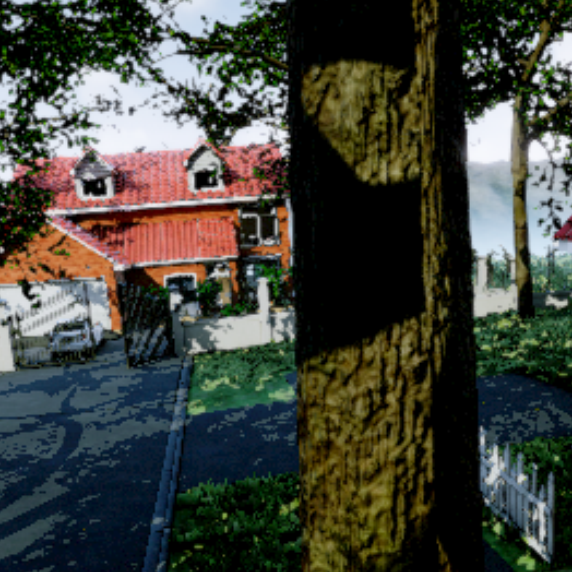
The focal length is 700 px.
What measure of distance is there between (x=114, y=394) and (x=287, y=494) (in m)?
10.6

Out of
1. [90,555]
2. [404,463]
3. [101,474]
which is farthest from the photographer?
[101,474]

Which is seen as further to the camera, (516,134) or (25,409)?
(516,134)

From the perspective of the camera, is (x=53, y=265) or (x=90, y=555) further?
(x=53, y=265)

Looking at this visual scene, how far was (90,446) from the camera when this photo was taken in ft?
47.7

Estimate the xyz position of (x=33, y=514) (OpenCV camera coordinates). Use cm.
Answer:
(-406, 370, 1080)

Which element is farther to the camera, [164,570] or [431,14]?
[164,570]

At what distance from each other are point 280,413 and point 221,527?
20.9ft

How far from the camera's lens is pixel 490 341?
21.5m

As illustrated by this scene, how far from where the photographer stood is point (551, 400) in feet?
47.6

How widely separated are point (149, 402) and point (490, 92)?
17992 millimetres

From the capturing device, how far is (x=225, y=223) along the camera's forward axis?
3918 cm

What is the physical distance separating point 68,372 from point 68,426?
8200 millimetres

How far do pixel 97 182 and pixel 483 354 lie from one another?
26.2 metres

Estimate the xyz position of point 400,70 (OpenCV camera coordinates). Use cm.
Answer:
(40, -73, 255)

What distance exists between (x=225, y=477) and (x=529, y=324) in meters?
15.1

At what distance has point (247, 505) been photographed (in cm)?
1037

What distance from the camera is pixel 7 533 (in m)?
10.1

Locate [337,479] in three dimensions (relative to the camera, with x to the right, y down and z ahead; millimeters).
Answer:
(190, 727, 2524)

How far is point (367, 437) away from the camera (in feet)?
8.09

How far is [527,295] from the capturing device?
2530 cm

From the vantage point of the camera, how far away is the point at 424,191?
253cm

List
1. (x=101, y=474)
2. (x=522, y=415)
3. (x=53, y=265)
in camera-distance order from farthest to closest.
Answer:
1. (x=53, y=265)
2. (x=522, y=415)
3. (x=101, y=474)
